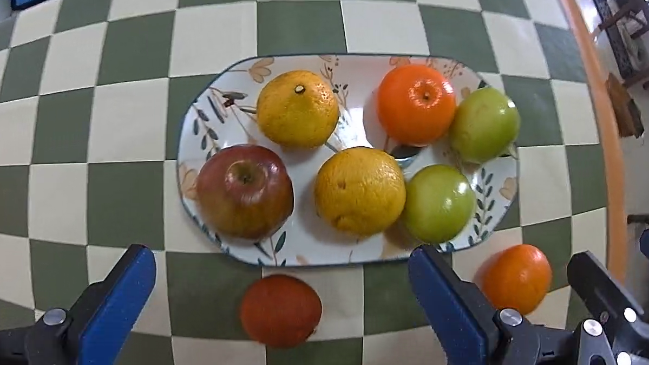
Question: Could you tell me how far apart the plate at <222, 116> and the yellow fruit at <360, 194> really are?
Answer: The distance from the plate at <222, 116> to the yellow fruit at <360, 194> is 126 mm.

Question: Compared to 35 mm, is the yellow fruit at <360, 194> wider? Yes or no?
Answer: yes

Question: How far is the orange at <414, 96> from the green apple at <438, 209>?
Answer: The direct distance between the orange at <414, 96> and the green apple at <438, 209> works out to 79 mm.

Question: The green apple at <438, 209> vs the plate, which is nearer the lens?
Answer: Between the green apple at <438, 209> and the plate, the one more in the foreground is the green apple.

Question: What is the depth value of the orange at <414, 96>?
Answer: From the viewpoint of this photo, the orange at <414, 96> is 216 mm away.

